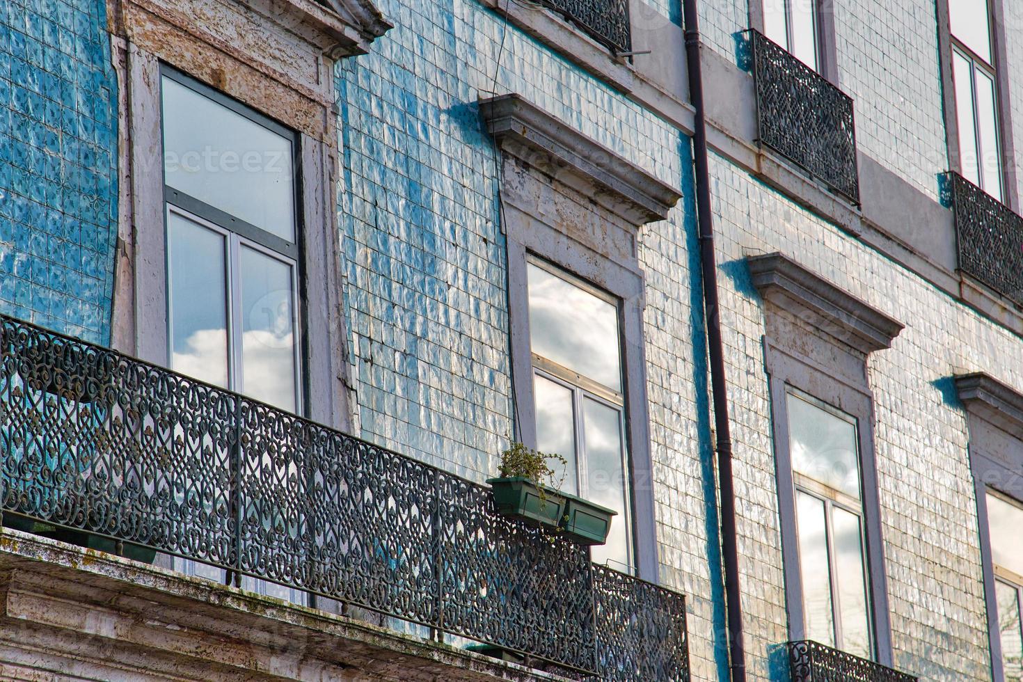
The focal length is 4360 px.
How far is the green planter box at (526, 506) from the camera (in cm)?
1904.7
